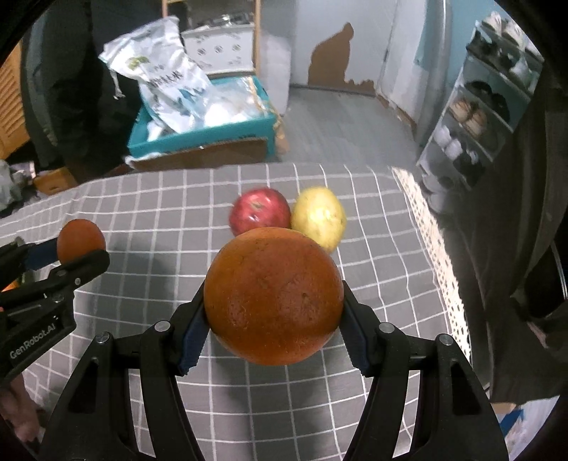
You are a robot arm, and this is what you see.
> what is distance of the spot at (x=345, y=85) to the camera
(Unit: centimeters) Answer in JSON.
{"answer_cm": 134.2}
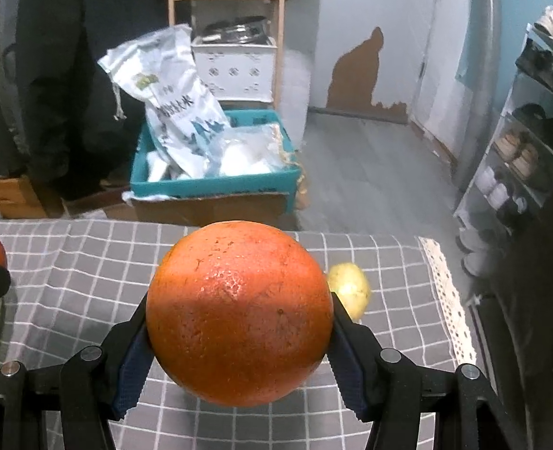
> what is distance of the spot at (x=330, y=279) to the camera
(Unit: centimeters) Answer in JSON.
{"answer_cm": 34.9}
